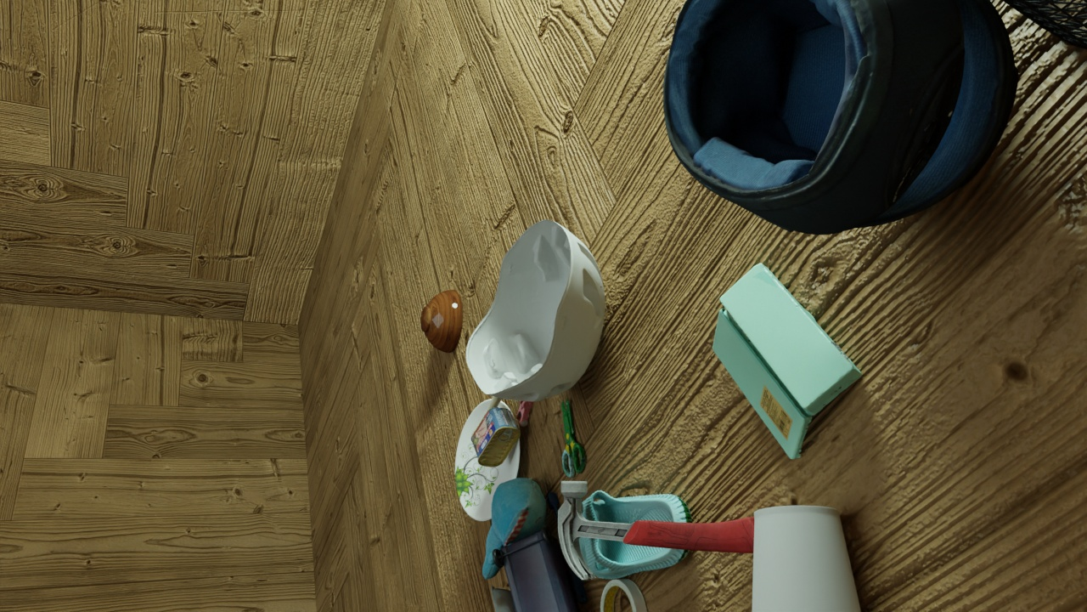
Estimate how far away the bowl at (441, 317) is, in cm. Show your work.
Edges: (447, 290), (447, 353)
Physical size across the view ≈ 14.7 cm
Apparent size = 353 - 290 = 63 px
Focal length ≈ 780 px
Depth = focal length · physical size / apparent size = 780 · 14.7 / 63 = 182.0 cm
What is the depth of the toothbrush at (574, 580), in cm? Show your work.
Edges: (551, 491), (584, 610)
Physical size across the view ≈ 19.7 cm
Apparent size = √((584 - 551)² + (610 - 491)²) = 123 px
Depth = focal length · physical size / apparent size = 780 · 19.7 / 123 = 124.9 cm
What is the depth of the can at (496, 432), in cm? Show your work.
Edges: (512, 412), (478, 463)
Physical size across the view ≈ 11.1 cm
Apparent size = √((512 - 478)² + (463 - 412)²) = 61 px
Depth = focal length · physical size / apparent size = 780 · 11.1 / 61 = 141.9 cm
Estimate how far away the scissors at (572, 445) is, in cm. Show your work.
Edges: (569, 400), (570, 478)
Physical size across the view ≈ 12.7 cm
Apparent size = √((570 - 569)² + (478 - 400)²) = 78 px
Depth = focal length · physical size / apparent size = 780 · 12.7 / 78 = 127.0 cm
